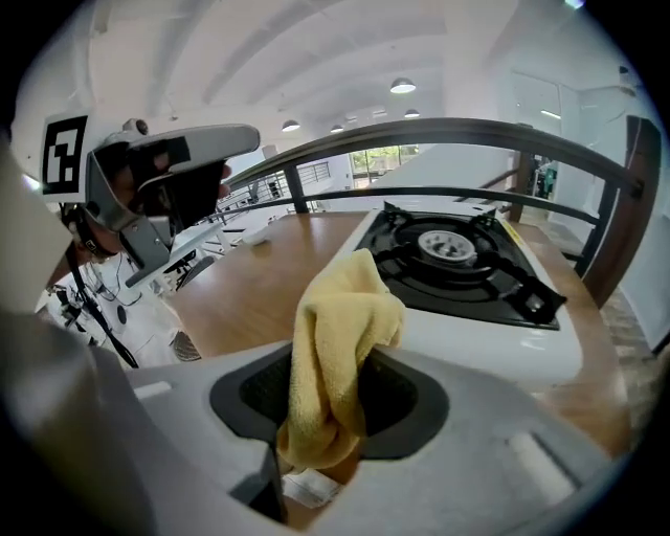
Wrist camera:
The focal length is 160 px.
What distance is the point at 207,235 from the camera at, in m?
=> Depth: 1.039 meters.
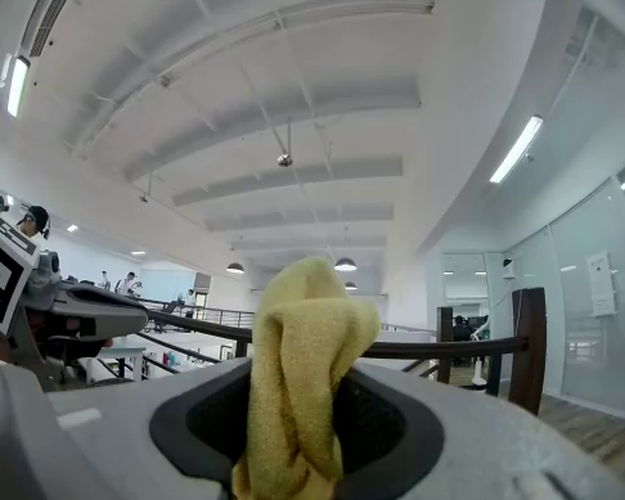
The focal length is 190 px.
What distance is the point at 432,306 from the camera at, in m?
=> Depth: 2.947 meters.
